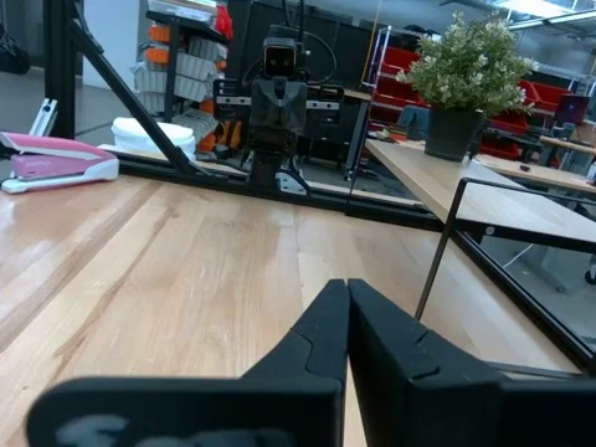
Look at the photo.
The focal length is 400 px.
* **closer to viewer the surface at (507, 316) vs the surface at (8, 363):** surface at (8, 363)
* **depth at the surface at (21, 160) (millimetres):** 549
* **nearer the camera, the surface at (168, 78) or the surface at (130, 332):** surface at (130, 332)
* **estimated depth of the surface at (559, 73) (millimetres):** 4039
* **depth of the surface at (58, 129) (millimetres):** 677
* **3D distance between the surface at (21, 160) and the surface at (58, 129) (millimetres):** 149
